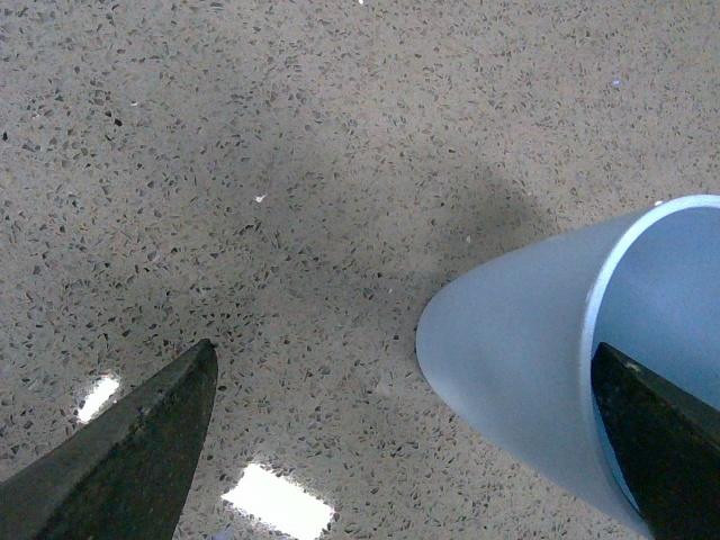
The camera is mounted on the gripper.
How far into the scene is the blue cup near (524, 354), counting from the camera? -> 0.103 metres
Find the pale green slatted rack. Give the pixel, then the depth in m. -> There isn't a pale green slatted rack in this view.
